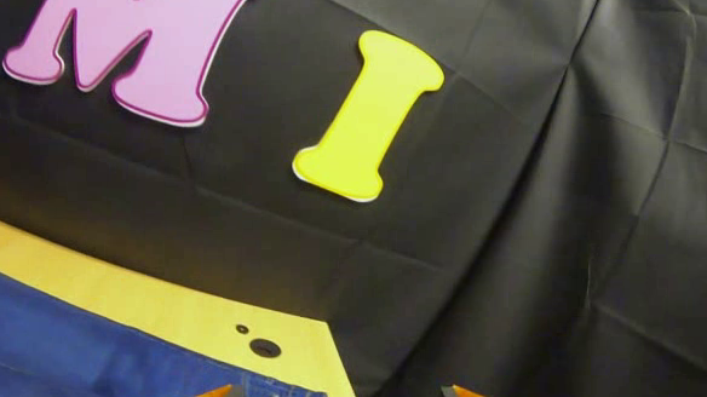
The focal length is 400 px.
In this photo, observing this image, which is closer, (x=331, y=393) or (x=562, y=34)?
(x=331, y=393)

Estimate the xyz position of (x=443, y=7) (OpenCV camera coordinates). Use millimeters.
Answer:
(168, -401, 626)

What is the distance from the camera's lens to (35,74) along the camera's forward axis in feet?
1.483

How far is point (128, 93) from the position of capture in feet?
1.690

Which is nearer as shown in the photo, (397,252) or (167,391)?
(167,391)

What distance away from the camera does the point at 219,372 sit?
0.473 metres

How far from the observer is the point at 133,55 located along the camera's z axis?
0.491 metres

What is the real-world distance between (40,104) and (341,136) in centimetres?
53.3

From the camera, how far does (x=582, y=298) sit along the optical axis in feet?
2.057

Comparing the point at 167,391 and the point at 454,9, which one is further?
the point at 454,9

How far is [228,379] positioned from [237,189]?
1.130 ft

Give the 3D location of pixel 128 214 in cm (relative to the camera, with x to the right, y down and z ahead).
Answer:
(-39.1, 2.8, 59.5)

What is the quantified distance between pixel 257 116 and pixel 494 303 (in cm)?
62.3

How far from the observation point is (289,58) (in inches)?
22.71

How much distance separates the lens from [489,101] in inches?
28.26

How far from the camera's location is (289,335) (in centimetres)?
66.4

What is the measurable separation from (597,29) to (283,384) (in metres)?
1.086

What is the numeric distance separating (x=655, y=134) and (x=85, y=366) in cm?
105.6

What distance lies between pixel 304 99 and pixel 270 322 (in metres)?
0.462

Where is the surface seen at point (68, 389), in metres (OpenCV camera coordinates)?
(-0.327, 0.243, 0.303)

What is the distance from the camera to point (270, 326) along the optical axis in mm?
673
